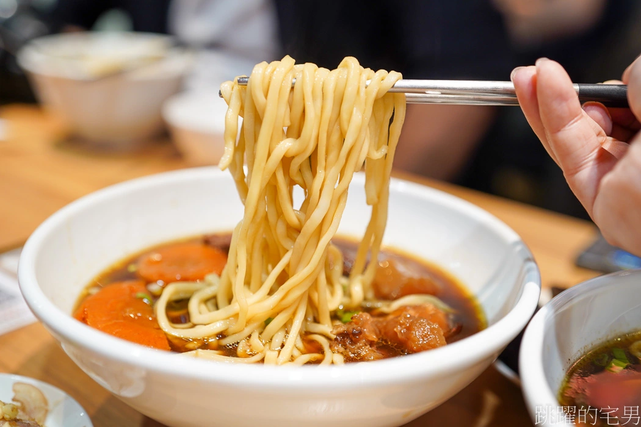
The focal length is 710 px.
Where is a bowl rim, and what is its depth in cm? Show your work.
Pixel: (279, 374)
Edges: (25, 297), (522, 327)
Size in the image = √((522 - 25)² + (327 - 297)²) = 498 px
Real size ≈ 18.7 cm
Depth = focal length × real size / size in the image = 710 × 18.7 / 498 = 26.7 cm
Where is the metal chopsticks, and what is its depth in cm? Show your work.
Pixel: (488, 93)
Edges: (238, 80), (626, 96)
Size in the image = √((626 - 238)² + (96 - 80)²) = 388 px
Real size ≈ 17.2 cm
Depth = focal length × real size / size in the image = 710 × 17.2 / 388 = 31.5 cm
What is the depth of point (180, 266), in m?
0.410
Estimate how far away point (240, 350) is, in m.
0.337
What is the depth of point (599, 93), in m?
0.306
